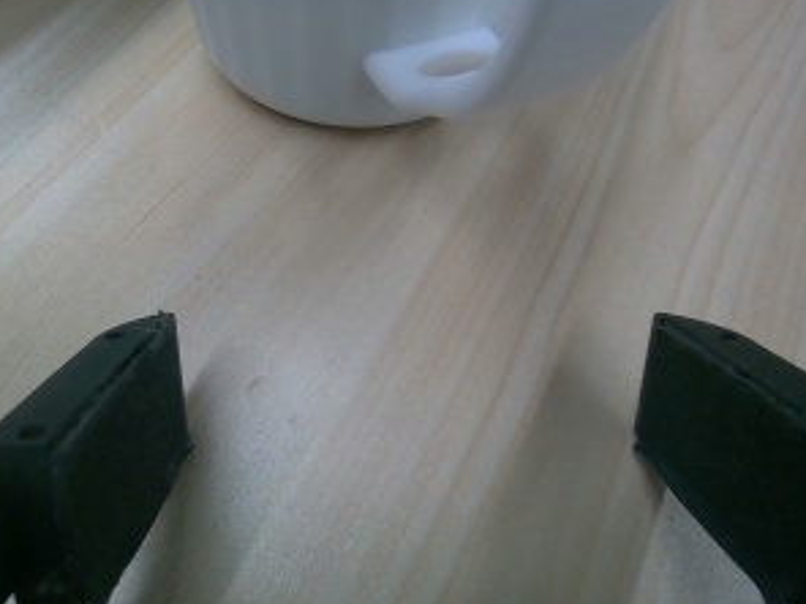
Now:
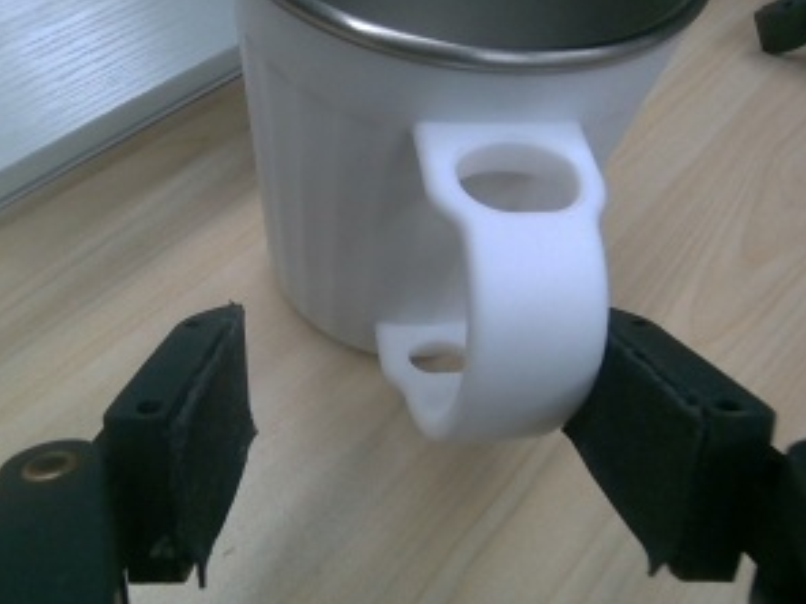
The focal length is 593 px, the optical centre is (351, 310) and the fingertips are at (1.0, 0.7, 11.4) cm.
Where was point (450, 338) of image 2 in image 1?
[468, 46]
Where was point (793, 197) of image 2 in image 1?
out of view
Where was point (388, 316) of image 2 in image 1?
[381, 45]
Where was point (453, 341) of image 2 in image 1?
[472, 48]
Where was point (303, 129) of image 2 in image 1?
out of view
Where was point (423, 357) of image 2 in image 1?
[436, 67]
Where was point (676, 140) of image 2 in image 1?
out of view
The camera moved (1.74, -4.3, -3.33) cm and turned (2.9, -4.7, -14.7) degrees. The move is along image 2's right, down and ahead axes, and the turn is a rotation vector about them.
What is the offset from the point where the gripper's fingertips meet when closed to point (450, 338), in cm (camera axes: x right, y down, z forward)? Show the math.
Same point in image 1: (468, 46)
Lens distortion: small
Corrected for the turn = (468, 46) rotated by (-2.9, 4.7, 14.7) degrees = (576, 119)
Disparity in y = 119 - 338 = -219 px
Pixels from centre = 119 - 310 = -191 px
Depth = (focal length * move down - pixels from centre * move ahead) / disparity = (593 * (-4.3) - (-191) * (-3.33)) / (-219) = (-2549.9 - 636.03) / (-219) = -3185.93 / (-219) = 14.5 cm
Right of the camera = (x - centre x) * depth / focal length = (450 - 351) * 14.5 / 593 = 2.4 cm
Down from the camera = (y - centre y) * depth / focal length = (338 - 310) * 14.5 / 593 = 0.7 cm
From the fingertips = (right, down, depth) - fingertips = (2.4, 0.7, 14.5) - (1.0, 0.7, 11.4) = (1.4, 0.0, 3.1) cm
Would the fingertips close on that exact spot? no
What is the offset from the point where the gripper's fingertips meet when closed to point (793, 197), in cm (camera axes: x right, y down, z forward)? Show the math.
Same point in image 1: out of view, so can't triangulate
Depth ≈ 21.6 cm
Right of the camera ≈ 16.3 cm
Down from the camera ≈ -4.2 cm
From the fingertips = (right, down, depth) - fingertips = (16.3, -4.2, 21.6) - (1.0, 0.7, 11.4) = (15.3, -4.9, 10.2) cm
Would the fingertips close on that exact spot? no
